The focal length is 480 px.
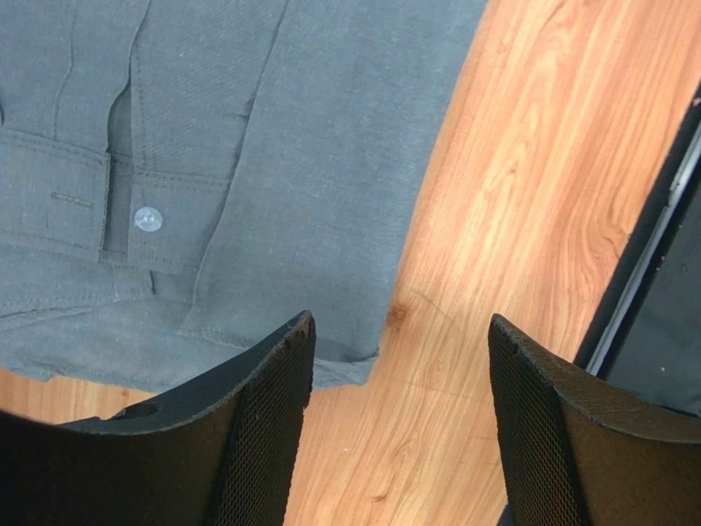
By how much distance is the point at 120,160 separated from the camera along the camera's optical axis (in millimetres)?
230

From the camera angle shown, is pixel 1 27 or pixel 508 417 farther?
pixel 1 27

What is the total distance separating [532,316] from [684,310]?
0.317 ft

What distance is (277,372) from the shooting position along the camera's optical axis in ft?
0.348

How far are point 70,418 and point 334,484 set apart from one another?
15.8 cm

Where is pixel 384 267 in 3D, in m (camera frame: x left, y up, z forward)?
(-0.019, -0.003, 0.253)

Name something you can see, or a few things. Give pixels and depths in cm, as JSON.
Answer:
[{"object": "buttoned cuff", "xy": [44, 192], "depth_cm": 23.3}]

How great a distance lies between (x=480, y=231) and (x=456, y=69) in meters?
0.083

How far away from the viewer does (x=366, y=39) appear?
0.218 m

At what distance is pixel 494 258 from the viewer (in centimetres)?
25.7

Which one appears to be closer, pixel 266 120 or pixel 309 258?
pixel 266 120

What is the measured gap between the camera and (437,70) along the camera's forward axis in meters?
0.223

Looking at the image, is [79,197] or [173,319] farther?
[173,319]

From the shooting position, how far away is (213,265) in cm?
24.3

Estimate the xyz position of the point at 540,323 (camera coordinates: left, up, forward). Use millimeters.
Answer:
(-113, -36, 270)

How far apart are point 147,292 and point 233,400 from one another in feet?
0.604

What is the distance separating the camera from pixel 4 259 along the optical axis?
9.76 inches

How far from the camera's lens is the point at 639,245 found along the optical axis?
25.6 centimetres
